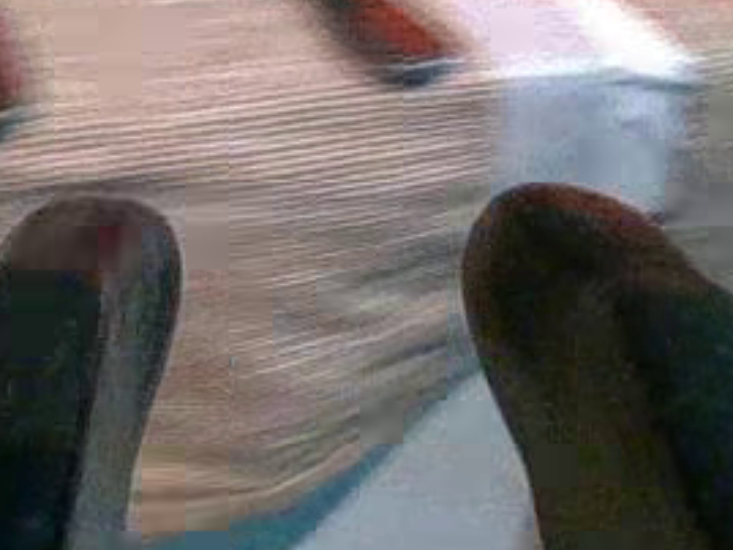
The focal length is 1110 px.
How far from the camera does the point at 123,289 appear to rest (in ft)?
0.27

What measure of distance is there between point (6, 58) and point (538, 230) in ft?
0.43

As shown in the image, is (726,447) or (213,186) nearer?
(726,447)

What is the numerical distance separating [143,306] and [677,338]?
0.04 m

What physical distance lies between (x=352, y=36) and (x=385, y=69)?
0.01 meters

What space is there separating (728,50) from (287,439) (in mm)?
112

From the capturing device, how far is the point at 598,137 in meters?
0.20

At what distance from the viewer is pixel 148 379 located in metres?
0.09

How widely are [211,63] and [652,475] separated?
5.72 inches

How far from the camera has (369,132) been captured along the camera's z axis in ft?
0.62

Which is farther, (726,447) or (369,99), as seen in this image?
(369,99)

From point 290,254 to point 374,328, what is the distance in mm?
26

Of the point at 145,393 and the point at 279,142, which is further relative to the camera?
the point at 279,142

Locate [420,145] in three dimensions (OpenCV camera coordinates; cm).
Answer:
(0.9, -2.2, 19.1)

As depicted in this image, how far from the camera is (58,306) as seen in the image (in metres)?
0.07

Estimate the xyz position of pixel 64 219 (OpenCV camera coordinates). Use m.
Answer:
(-0.025, -0.005, 0.090)

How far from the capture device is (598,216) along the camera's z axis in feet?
0.31

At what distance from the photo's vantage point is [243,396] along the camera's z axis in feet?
0.67

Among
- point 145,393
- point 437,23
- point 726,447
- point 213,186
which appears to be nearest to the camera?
point 726,447

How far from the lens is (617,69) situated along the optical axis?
20.7 centimetres

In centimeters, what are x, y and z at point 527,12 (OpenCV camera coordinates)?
(3.2, -5.2, 22.0)

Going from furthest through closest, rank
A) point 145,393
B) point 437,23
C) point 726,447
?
point 437,23 > point 145,393 > point 726,447

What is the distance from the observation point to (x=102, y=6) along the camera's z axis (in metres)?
0.21
